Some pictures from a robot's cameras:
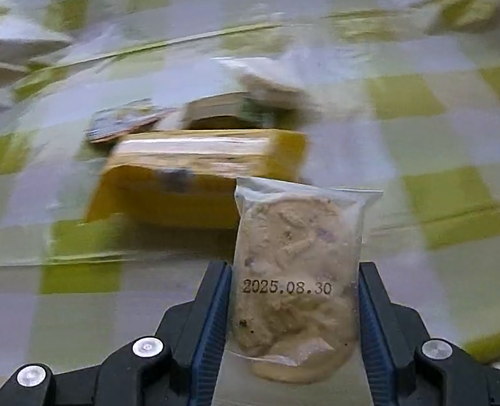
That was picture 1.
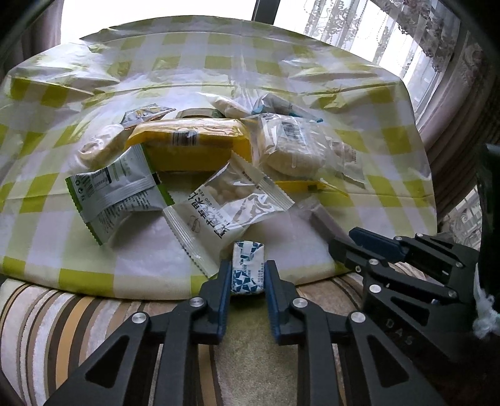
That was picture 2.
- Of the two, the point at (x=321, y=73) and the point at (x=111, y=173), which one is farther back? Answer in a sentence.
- I think the point at (x=321, y=73).
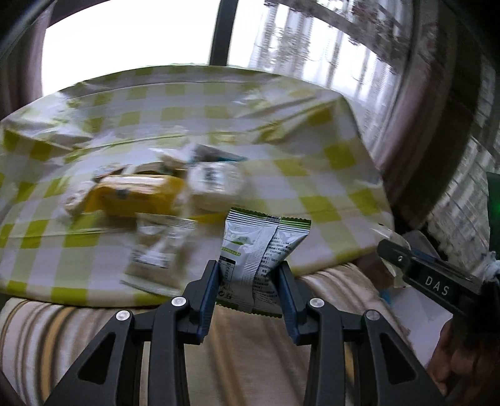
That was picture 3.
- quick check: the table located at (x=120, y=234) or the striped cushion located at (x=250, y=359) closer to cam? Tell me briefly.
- Going with the striped cushion.
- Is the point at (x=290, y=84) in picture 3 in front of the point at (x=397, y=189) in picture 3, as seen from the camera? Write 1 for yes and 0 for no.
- 1
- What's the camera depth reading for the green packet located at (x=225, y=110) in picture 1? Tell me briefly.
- Looks like 0.272 m.
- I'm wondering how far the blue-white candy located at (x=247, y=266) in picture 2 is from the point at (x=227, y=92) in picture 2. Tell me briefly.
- Close to 0.291 m.
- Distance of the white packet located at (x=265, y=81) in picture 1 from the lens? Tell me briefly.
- Approximately 0.270 m.
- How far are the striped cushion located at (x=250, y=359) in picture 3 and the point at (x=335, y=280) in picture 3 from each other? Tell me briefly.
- Around 0.118 m, point to point.
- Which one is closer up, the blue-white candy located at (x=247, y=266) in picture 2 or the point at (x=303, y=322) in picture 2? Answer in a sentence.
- The point at (x=303, y=322) in picture 2 is nearer.
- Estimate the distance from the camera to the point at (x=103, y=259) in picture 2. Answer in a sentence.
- That's 0.111 m.
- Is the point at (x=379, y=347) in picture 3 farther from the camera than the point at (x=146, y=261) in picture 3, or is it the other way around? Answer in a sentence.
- The point at (x=146, y=261) in picture 3, it's more distant.
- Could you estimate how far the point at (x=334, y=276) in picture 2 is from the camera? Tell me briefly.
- 0.145 m from the camera.
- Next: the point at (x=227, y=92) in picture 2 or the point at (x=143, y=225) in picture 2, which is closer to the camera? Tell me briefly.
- The point at (x=143, y=225) in picture 2.
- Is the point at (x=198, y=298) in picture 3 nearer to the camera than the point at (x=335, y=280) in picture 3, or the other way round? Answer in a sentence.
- The point at (x=198, y=298) in picture 3 is in front.
